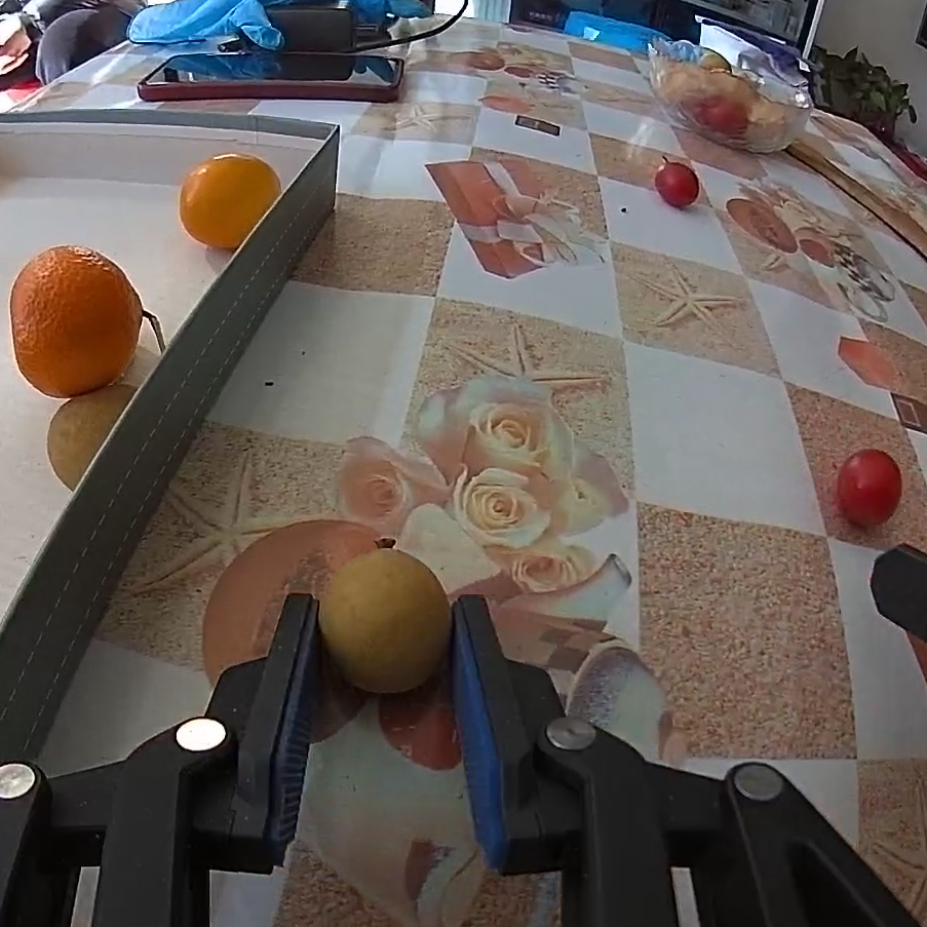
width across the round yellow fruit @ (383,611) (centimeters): 2
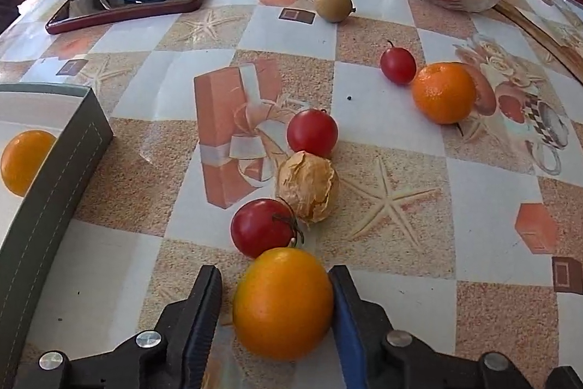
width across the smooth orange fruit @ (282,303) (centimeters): 3
